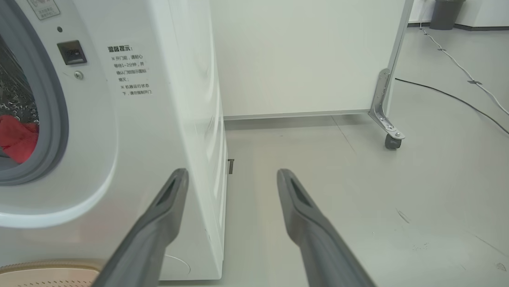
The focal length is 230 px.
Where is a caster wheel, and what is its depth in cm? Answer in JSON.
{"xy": [393, 142], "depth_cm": 76.1}
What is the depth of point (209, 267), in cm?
44.0
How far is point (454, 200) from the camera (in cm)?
58.8
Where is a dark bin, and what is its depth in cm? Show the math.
Position in the image: (448, 4)
Endpoints: (433, 10), (457, 15)
Size in pixels = sqrt((457 - 433)**2 + (15 - 10)**2) = 25 px
Actual size ~ 22.0 cm
Depth = focal length * actual size / size in pixels = 230 * 22.0 / 25 = 202.4 cm
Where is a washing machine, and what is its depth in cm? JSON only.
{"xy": [86, 61], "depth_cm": 22.4}
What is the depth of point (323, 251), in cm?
7.3
